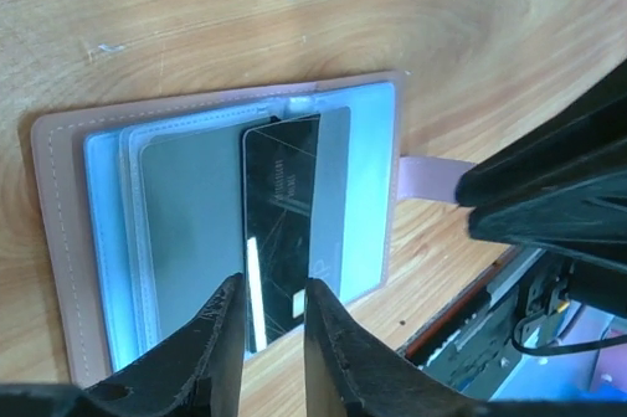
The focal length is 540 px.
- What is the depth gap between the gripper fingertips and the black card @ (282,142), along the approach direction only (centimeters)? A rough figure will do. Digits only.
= 5
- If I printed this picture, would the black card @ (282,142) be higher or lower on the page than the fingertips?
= higher
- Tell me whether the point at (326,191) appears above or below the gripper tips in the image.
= above
